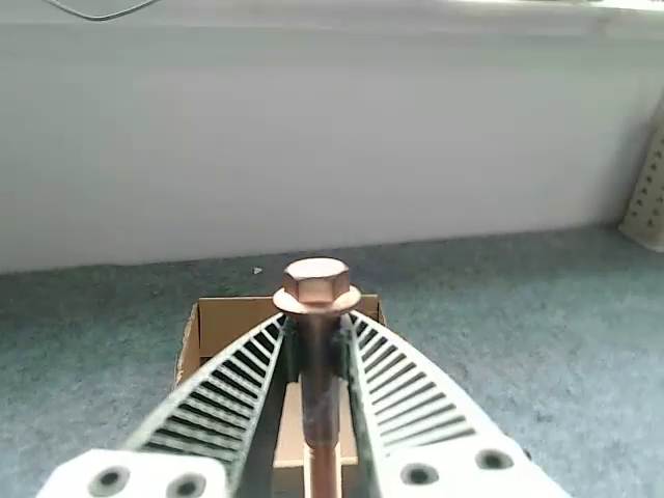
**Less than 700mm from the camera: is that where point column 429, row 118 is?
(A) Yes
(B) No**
A

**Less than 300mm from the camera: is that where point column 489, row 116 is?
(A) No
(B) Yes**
A

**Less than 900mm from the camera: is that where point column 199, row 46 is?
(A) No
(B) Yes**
B

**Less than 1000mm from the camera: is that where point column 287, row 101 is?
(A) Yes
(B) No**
A

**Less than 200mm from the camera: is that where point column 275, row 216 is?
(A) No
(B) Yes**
A

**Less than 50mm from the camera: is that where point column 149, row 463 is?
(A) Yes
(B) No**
B

